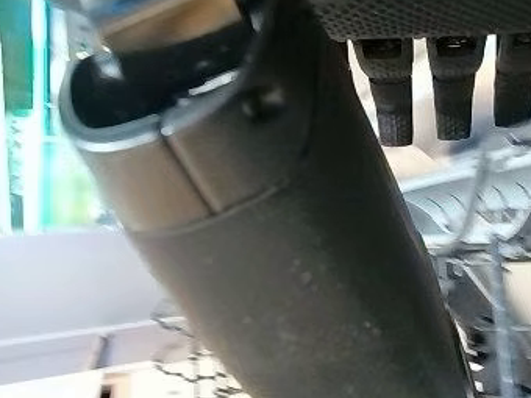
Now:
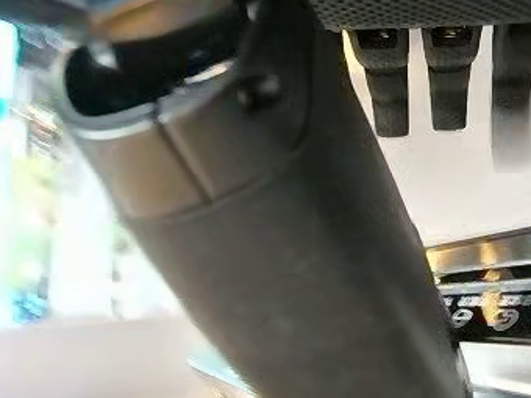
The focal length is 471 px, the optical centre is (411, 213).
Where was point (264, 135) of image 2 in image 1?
on the gripper
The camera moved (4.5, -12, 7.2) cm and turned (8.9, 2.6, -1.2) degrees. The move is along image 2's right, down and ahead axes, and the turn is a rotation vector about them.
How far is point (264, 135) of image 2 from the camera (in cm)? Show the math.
Same point in image 1: it moves with the camera, so can't triangulate
Estimated depth ≈ 5.9 cm
